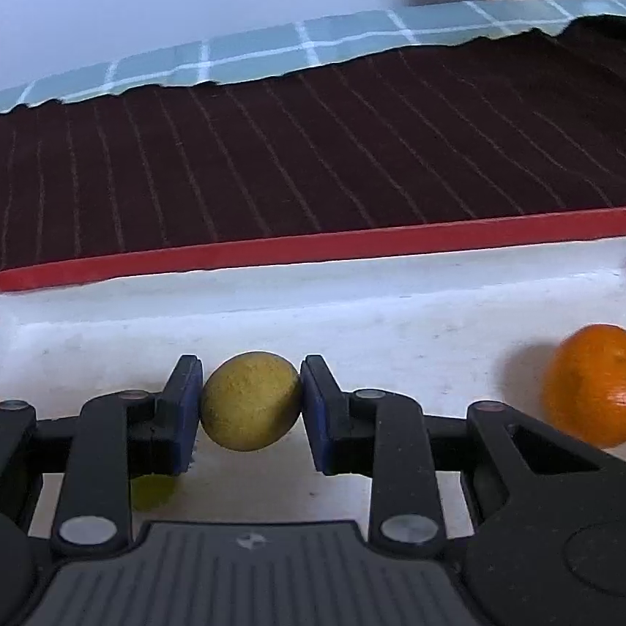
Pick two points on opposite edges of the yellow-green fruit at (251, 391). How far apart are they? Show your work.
Physical size ≈ 2.5 cm
Opposite edges: (251, 351), (251, 451)
Size in the image = 451 - 351 = 100 px
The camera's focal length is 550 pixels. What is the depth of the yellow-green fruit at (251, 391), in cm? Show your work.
Distance from the camera = focal length × physical size / size in the image = 550 × 2.5 / 100 = 13.8 cm
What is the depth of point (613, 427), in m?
0.139
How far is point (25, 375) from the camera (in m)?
0.221
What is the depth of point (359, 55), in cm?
41.5
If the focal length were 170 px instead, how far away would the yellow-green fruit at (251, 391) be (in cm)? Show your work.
Distance from the camera = focal length × physical size / size in the image = 170 × 2.5 / 100 = 4.2 cm
